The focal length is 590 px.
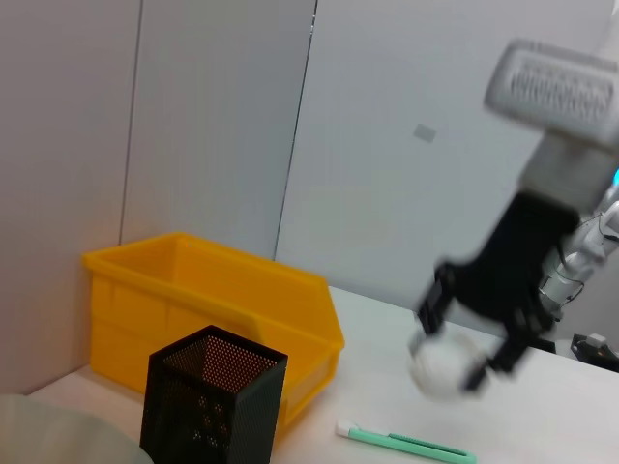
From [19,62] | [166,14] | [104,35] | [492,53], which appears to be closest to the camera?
[19,62]

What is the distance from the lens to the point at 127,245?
57.6 centimetres

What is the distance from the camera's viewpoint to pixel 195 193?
68.7 cm

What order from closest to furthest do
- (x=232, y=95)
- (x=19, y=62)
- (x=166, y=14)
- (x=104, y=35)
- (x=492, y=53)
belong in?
1. (x=19, y=62)
2. (x=104, y=35)
3. (x=166, y=14)
4. (x=232, y=95)
5. (x=492, y=53)

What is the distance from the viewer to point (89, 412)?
509mm

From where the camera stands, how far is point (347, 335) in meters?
0.759

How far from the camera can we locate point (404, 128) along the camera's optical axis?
0.870 m

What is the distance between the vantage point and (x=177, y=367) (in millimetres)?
391

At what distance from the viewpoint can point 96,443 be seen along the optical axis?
39.8 centimetres

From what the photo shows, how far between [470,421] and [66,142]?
466mm

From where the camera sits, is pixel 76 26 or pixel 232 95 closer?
pixel 76 26

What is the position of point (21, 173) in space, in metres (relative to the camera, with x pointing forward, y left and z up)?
(0.449, 0.212, 0.046)

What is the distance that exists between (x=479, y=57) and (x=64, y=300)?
0.622 metres

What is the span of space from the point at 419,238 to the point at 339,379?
0.324 metres

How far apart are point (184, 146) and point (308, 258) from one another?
373 mm

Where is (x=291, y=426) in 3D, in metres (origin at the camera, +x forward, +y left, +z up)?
(0.542, 0.010, -0.176)

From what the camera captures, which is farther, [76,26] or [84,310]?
[84,310]

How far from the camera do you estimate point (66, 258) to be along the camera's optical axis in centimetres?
51.7

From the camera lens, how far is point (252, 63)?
73.5 centimetres

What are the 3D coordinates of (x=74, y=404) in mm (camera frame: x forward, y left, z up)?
(517, 198, -148)

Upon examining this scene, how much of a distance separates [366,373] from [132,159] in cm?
34.3

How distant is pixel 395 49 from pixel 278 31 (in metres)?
0.182

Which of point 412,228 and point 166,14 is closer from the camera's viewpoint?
point 166,14
